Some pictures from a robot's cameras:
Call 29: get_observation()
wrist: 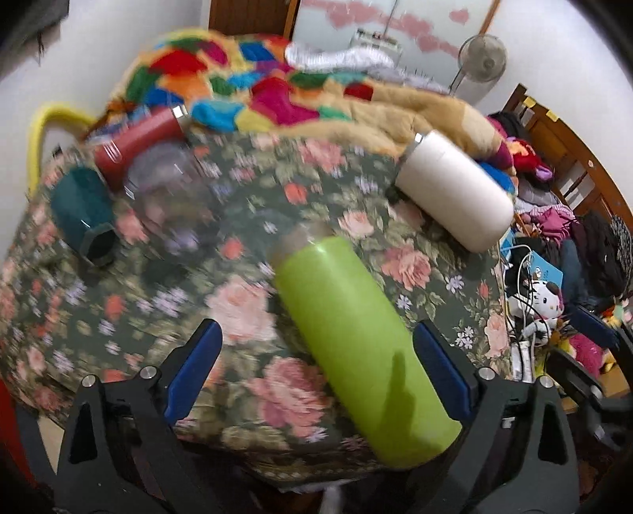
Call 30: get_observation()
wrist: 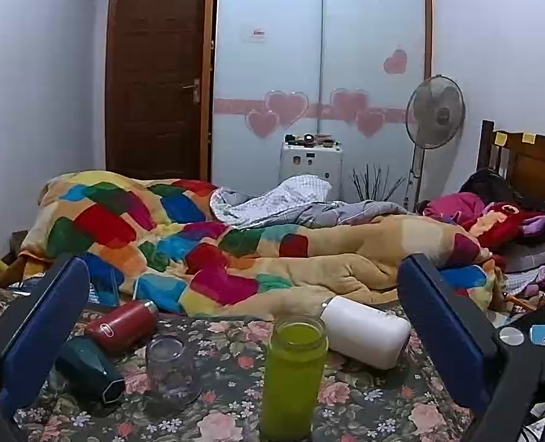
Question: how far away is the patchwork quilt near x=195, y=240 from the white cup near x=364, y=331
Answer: The actual distance between the white cup near x=364, y=331 and the patchwork quilt near x=195, y=240 is close to 26.6 inches.

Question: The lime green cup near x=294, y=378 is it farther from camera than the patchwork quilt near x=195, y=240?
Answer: no

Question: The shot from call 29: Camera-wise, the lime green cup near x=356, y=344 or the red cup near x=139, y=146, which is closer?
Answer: Of the two, the lime green cup near x=356, y=344 and the red cup near x=139, y=146, the one nearest the camera is the lime green cup.

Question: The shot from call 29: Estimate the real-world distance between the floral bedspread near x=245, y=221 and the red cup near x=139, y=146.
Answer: Between the floral bedspread near x=245, y=221 and the red cup near x=139, y=146, the distance is 6.2 inches.

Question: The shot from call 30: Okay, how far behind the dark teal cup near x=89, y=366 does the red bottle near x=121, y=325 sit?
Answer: Behind the dark teal cup near x=89, y=366, at a greater camera distance, sits the red bottle near x=121, y=325, by 4.1 inches.

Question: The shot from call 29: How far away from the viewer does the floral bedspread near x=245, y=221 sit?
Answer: Relative to the camera, the floral bedspread near x=245, y=221 sits at a depth of 8.6 inches.

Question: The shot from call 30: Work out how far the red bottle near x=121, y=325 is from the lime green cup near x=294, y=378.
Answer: The lime green cup near x=294, y=378 lies at a distance from the red bottle near x=121, y=325 of about 11.8 inches.

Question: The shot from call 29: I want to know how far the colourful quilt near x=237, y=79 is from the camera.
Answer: The distance between the lens and the colourful quilt near x=237, y=79 is 22.4 inches.

